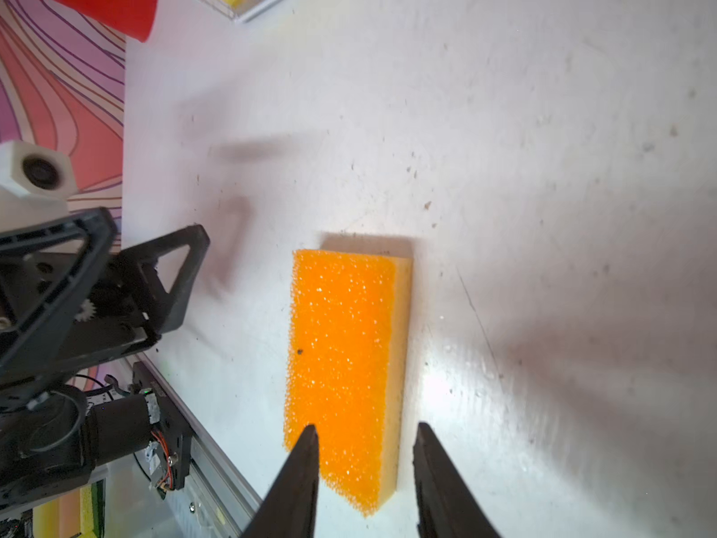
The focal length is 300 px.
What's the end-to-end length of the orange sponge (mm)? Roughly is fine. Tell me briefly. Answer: The estimated length of the orange sponge is 112mm.
